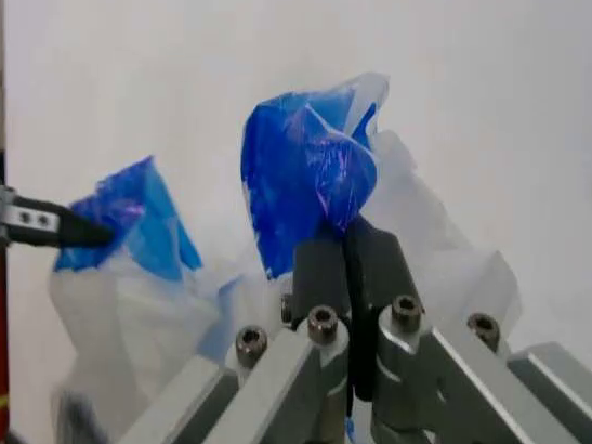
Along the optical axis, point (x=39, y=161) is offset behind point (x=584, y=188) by 391mm.
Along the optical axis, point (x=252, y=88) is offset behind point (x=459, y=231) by 106mm.
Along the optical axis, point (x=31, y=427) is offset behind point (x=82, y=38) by 176mm.
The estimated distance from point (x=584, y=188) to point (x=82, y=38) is 752mm.
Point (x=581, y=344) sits 330mm from the camera.
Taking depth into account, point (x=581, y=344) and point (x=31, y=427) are 1030mm apart.
